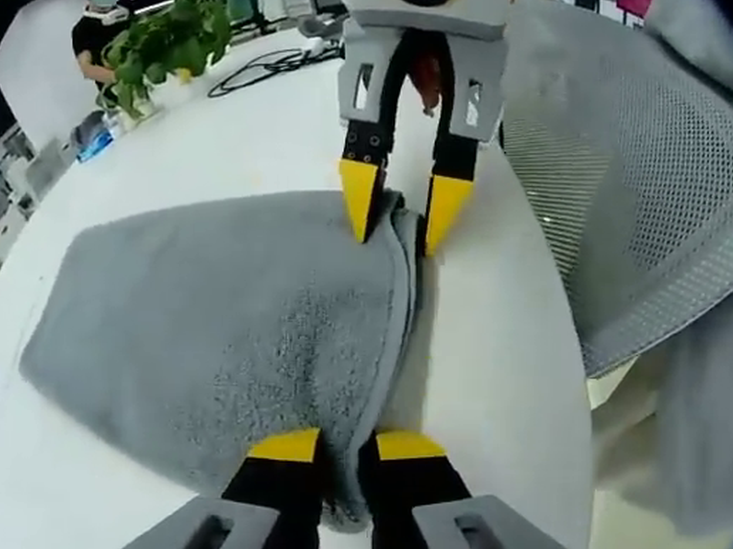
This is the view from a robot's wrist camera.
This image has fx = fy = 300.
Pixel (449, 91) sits 5.3 in from the camera.
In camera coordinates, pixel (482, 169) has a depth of 8.7 in.
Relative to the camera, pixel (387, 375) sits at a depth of 4.8 in.
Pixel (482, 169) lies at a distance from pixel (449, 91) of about 4.0 in.
